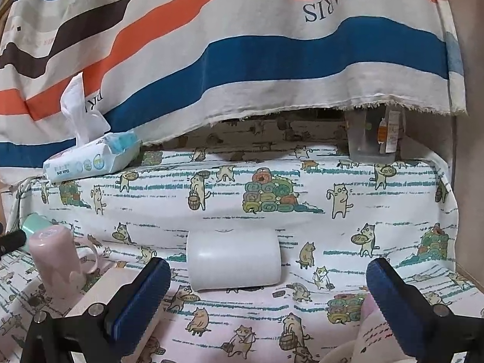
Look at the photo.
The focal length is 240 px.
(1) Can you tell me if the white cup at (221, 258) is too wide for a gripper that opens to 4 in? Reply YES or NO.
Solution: NO
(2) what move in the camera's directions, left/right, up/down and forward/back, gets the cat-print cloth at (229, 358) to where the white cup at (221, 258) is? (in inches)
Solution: 0.7 in to the left, 3.1 in up, 3.3 in forward
